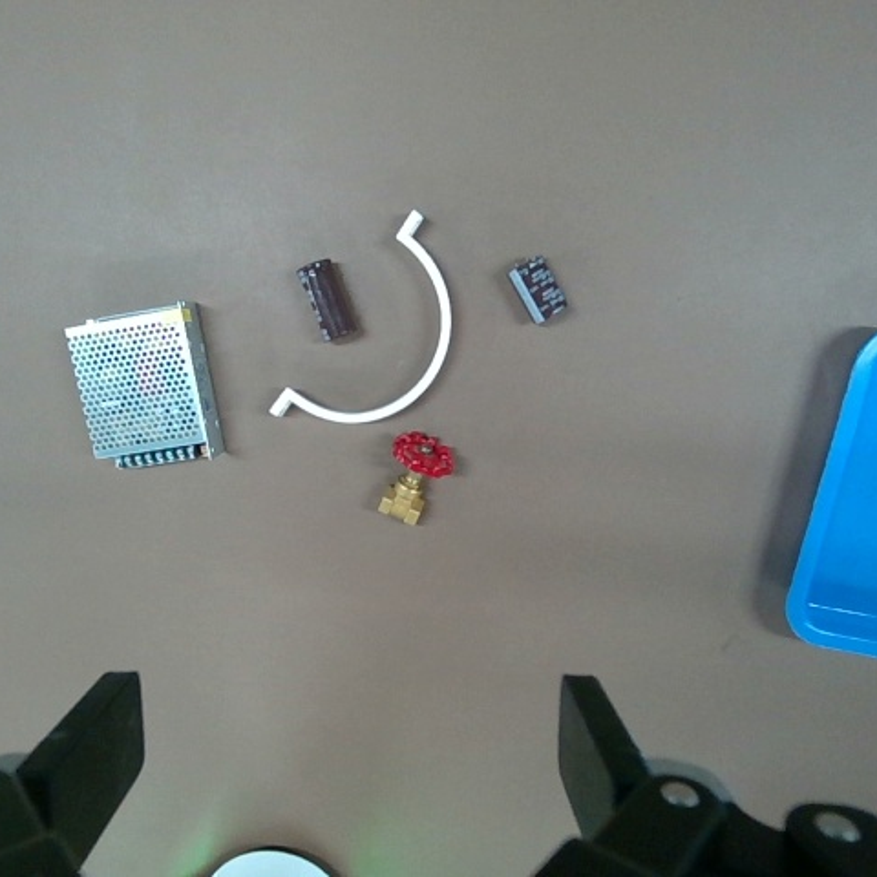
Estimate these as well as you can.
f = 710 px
**Question:** I'd like to know the width of the perforated metal box @ 139,364.
**Answer:** 10.5 centimetres

**Question:** How far away does the perforated metal box @ 139,364 sit from the point where this was shot?
**Answer:** 56.6 centimetres

